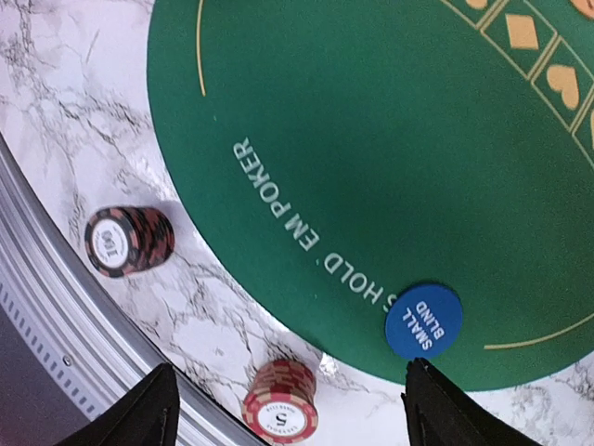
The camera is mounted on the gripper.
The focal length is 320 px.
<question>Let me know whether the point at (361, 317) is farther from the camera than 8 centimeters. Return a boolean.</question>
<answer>true</answer>
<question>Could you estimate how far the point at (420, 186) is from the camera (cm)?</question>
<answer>It's roughly 16.6 centimeters from the lens.</answer>
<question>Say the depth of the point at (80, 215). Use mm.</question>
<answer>Looks like 198 millimeters.</answer>
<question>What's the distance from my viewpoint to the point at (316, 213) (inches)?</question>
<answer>Depth: 6.9 inches.</answer>
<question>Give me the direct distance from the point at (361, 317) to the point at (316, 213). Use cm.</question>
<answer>Roughly 6.6 centimeters.</answer>
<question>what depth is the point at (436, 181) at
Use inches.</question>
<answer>Approximately 6.5 inches.</answer>
